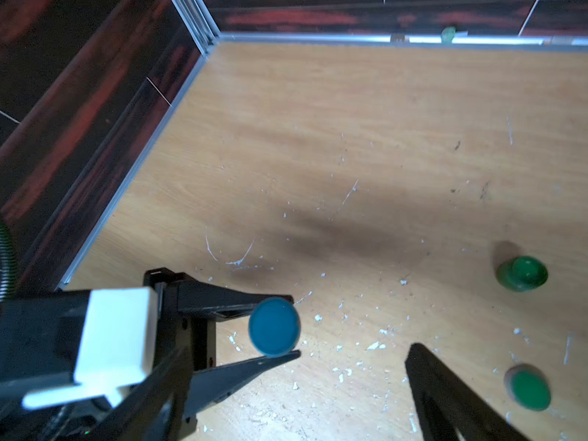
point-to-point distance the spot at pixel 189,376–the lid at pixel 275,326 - 6 centimeters.
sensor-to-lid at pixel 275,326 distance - 15 centimeters.
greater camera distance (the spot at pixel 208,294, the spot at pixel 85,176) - The spot at pixel 85,176.
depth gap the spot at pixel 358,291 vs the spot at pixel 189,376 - 23 centimeters.
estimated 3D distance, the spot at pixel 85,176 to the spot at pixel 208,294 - 54 centimeters.
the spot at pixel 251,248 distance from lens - 39 centimeters.
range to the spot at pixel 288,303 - 16 centimeters.
